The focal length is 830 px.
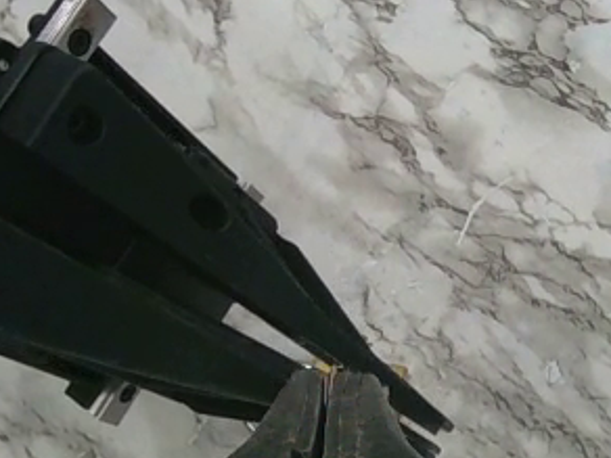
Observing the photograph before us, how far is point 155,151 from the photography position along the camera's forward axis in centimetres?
17.8

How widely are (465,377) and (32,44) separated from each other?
0.242 metres

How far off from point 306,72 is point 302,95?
13 mm

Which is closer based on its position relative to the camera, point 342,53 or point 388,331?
point 388,331

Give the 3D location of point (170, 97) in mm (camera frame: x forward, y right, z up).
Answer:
(441, -69, 68)

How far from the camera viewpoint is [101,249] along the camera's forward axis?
0.186 m

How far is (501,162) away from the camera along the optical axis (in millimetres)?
382

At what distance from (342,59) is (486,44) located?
0.237ft

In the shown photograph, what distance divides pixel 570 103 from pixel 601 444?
6.21 inches

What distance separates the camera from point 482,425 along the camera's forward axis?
0.344 m

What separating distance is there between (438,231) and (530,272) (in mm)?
46

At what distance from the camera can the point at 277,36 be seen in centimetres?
43.7

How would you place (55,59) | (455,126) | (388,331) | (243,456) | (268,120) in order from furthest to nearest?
(268,120) > (455,126) > (388,331) > (55,59) > (243,456)

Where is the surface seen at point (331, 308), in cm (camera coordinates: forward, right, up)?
(22.0, 0.7, -2.1)

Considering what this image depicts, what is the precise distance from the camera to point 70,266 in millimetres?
173

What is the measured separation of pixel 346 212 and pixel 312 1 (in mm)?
120

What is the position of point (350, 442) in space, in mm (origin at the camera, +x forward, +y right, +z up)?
(104, 6, -27)

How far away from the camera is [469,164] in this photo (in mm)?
386

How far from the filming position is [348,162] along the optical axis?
40.3 centimetres

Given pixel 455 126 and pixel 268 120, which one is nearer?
pixel 455 126

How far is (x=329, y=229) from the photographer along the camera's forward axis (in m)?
0.393

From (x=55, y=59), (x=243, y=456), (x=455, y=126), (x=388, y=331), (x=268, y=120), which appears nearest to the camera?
(x=243, y=456)

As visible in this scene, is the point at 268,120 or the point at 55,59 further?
the point at 268,120
